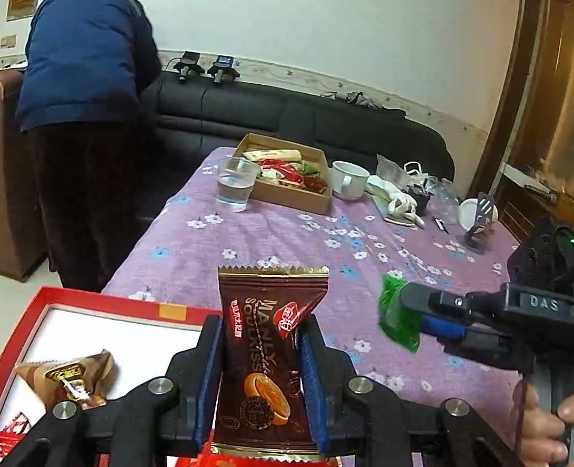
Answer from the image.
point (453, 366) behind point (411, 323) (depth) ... 0.12 meters
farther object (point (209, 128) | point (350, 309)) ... Point (209, 128)
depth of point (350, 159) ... 1.58 meters
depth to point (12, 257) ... 1.01 meters
